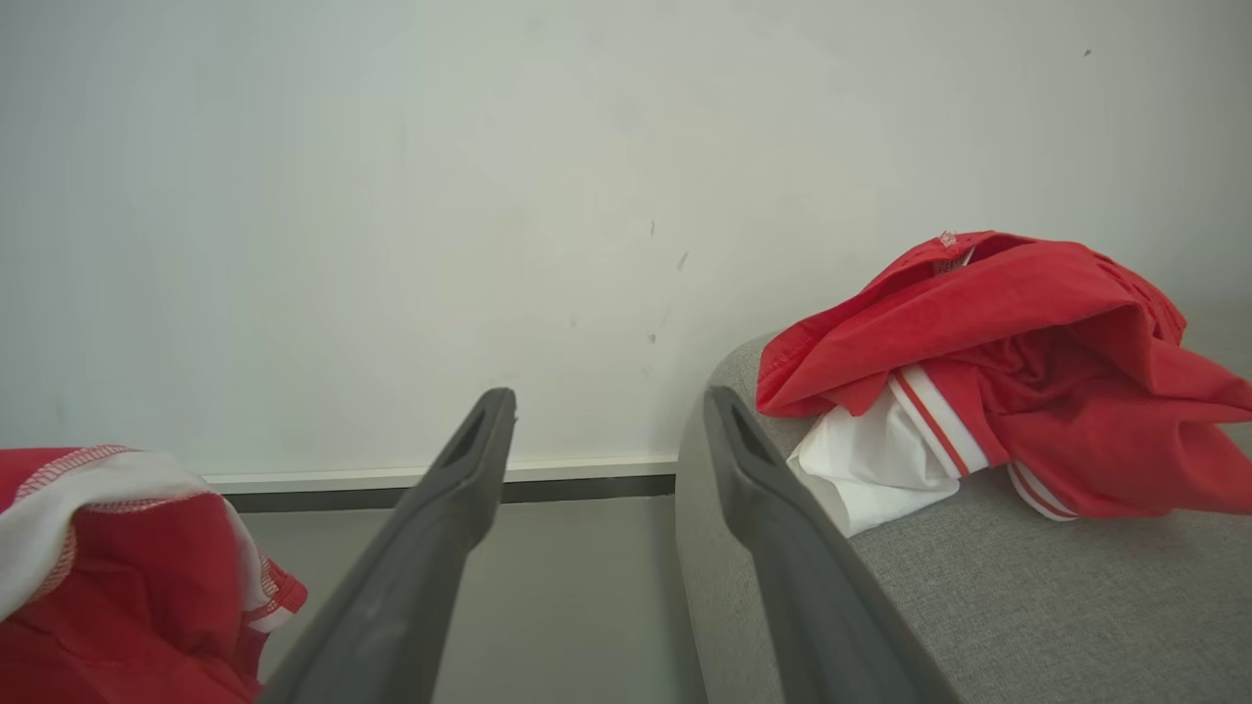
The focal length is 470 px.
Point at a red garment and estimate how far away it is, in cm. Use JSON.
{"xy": [1071, 309], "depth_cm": 16.5}
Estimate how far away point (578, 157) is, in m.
0.438
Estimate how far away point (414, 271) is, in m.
0.487
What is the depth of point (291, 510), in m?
0.653
